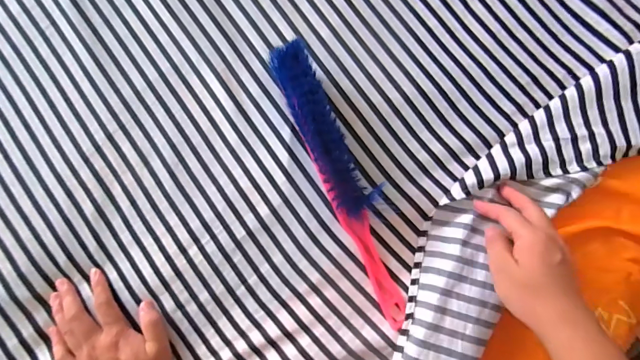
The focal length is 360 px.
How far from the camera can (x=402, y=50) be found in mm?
450

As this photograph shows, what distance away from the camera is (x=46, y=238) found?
0.432 metres

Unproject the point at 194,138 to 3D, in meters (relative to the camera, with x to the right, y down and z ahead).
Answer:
(-0.158, -0.052, 0.454)

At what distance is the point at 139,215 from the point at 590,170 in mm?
532

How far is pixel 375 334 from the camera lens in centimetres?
41.4

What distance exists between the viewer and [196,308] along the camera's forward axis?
430 millimetres

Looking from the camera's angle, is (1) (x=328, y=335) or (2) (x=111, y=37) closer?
(1) (x=328, y=335)

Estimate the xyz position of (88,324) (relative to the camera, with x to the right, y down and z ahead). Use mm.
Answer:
(-261, 163, 408)

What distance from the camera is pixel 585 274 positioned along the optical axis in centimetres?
41.6

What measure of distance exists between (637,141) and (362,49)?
0.333 metres

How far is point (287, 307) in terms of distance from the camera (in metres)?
0.428

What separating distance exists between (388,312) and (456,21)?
36.5cm

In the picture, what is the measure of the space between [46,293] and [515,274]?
52.0cm

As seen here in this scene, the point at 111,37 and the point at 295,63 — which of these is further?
the point at 111,37

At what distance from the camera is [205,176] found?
44.5 centimetres

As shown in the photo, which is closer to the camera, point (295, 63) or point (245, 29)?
point (295, 63)

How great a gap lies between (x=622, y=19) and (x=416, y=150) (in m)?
0.291

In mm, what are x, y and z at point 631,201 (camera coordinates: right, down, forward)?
(359, 25, 416)

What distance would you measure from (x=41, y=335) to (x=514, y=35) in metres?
0.673

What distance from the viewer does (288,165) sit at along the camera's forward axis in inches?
17.48

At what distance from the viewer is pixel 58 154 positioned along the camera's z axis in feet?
1.467
